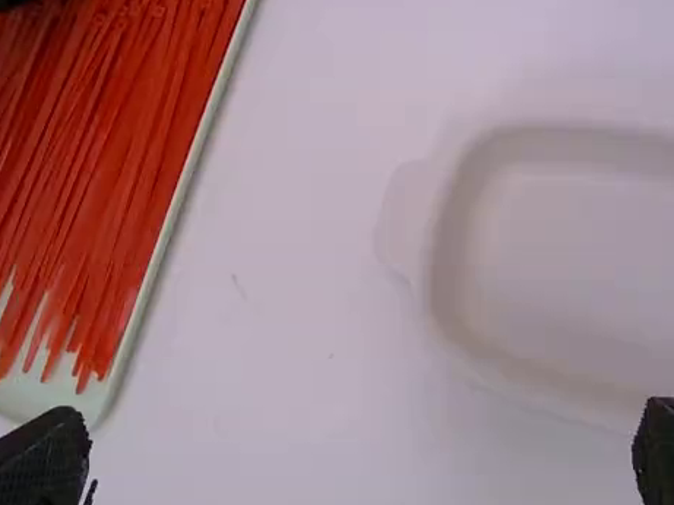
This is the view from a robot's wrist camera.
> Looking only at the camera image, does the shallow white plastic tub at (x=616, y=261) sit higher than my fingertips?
yes
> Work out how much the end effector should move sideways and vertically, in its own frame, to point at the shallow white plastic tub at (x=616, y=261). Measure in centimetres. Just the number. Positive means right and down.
13.3, 7.5
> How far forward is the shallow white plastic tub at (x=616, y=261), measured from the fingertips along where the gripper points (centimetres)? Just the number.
19.2
